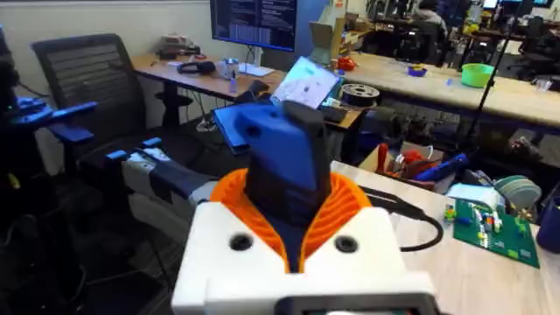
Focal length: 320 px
What's the camera's distance to the point at [480, 234]?
(A) 1.5 meters
(B) 3.2 meters
(C) 0.7 meters
Answer:
C
What's the camera's distance to the point at [56, 43]?
(A) 3.3 meters
(B) 1.6 meters
(C) 0.8 meters
Answer:
B
What's the camera's distance to the point at [149, 135]?
(A) 4.1 meters
(B) 8.6 meters
(C) 0.9 meters
(D) 2.0 meters
Answer:
D
What's the camera's distance to the point at [409, 74]?
(A) 11.1 meters
(B) 1.1 meters
(C) 5.2 meters
(D) 2.4 meters
Answer:
D
What's the camera's distance to the point at [129, 42]?
(A) 1.1 meters
(B) 2.3 meters
Answer:
B
What's the camera's distance to the point at [392, 115]?
(A) 0.6 meters
(B) 3.0 meters
(C) 1.0 meters
(D) 1.8 meters
Answer:
B
what is distance of the point at [9, 112] to the camera
(A) 2.1 meters
(B) 1.0 meters
Answer:
B
